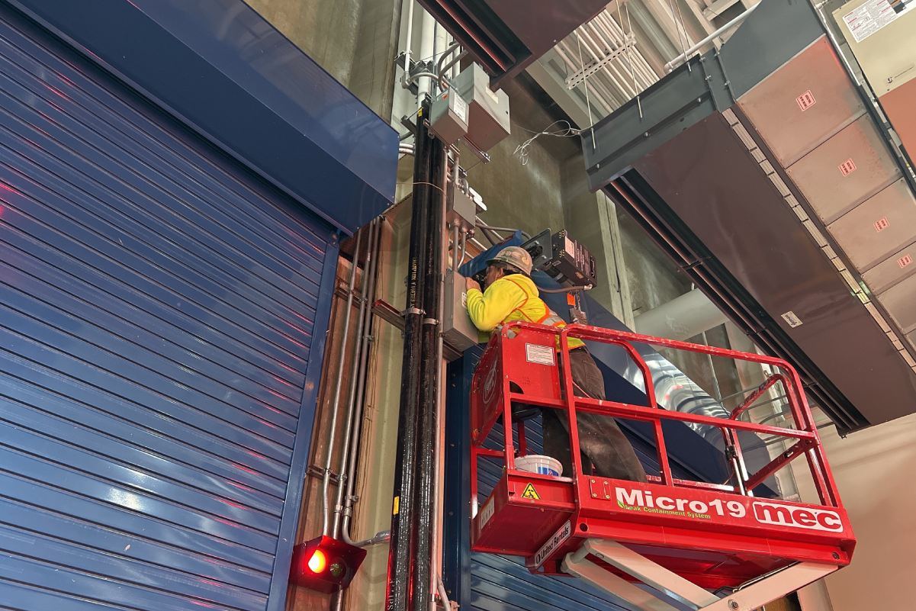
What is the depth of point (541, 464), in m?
4.422
